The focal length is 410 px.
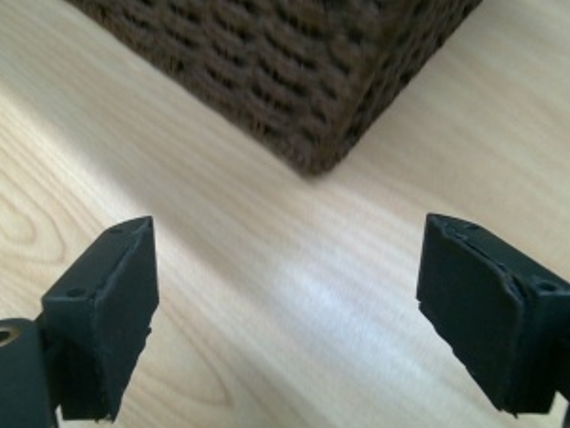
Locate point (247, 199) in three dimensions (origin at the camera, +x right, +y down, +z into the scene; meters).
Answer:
(-0.016, -0.006, 0.173)

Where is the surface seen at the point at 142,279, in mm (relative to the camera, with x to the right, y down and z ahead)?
(-30, 14, 86)

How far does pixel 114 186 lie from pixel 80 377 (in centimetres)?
11.0

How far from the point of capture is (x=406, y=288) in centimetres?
17.0

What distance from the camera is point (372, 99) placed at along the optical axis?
162 millimetres

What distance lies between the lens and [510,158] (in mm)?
222

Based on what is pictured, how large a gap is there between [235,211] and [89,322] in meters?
0.109

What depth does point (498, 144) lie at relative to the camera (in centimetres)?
22.5

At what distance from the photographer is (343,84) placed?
0.460 ft

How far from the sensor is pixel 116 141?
6.79 inches

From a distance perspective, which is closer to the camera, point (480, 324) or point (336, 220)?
point (480, 324)

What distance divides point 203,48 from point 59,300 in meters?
0.132

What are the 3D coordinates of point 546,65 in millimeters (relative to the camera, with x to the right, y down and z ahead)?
(165, -94, 272)

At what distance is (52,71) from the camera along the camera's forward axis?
18.2 centimetres

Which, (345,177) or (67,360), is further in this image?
(345,177)

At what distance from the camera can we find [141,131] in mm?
177

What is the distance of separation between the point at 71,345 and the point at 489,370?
73 mm

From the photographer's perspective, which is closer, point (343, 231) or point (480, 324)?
point (480, 324)

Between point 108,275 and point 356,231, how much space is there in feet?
0.405

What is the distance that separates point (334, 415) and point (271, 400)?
2.2 cm

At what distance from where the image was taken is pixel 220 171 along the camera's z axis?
17.7cm
